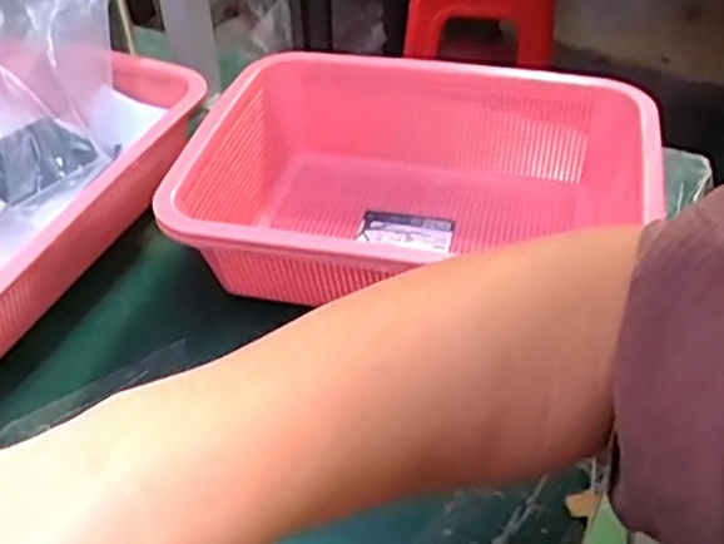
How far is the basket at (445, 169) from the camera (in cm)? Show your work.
Edge pixels: (161, 179), (665, 213)
Real span ≈ 34.8 cm
Apparent span = √((665 - 161)² + (213 - 179)²) = 505 px
Focal length ≈ 770 px
Distance = focal length · real span / apparent span = 770 · 34.8 / 505 = 53.1 cm
